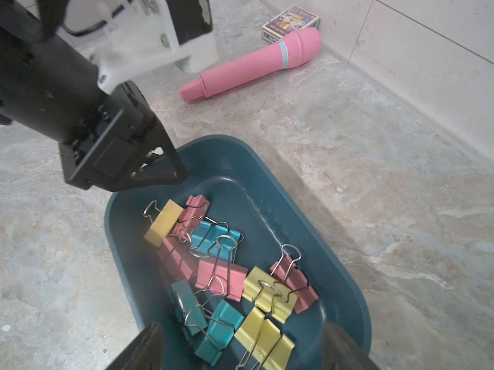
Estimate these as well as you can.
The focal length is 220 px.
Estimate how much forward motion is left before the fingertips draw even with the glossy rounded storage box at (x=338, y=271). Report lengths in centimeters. ~8.1 centimeters
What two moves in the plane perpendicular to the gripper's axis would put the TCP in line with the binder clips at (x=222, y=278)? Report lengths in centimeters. left by 2.2 centimeters, then down by 8.2 centimeters
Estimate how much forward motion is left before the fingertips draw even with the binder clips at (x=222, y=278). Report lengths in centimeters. ~11.9 centimeters
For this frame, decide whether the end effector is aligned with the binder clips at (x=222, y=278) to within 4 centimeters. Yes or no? no
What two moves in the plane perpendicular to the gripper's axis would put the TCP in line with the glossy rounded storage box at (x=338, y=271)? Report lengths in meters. right by 0.080 meters, then down by 0.040 meters
